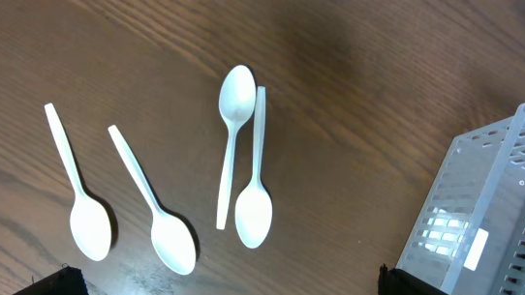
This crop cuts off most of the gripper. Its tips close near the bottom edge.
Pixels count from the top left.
Quick one: lateral offset from the jaws to the white perforated plastic basket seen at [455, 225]? Use a full sentence.
=> The lateral shift required before the jaws line up with the white perforated plastic basket is 20.3 centimetres to the right.
Quick one: lateral offset from the jaws to the slim white plastic spoon seen at [253, 204]? Use a full sentence.
=> The lateral shift required before the jaws line up with the slim white plastic spoon seen at [253, 204] is 2.5 centimetres to the right.
How far does the TCP still need to travel forward to reach the level of the white perforated plastic basket? Use a full sentence.
=> Moving straight along its axis, the tool tip reaches the level of the white perforated plastic basket after 15.9 centimetres.
By how much should the gripper move forward to bring its tips level with the slim white plastic spoon seen at [253, 204]? Use a full sentence.
=> Depth-wise, along the approach, the slim white plastic spoon seen at [253, 204] lies in front of the fingers by 20.2 centimetres.
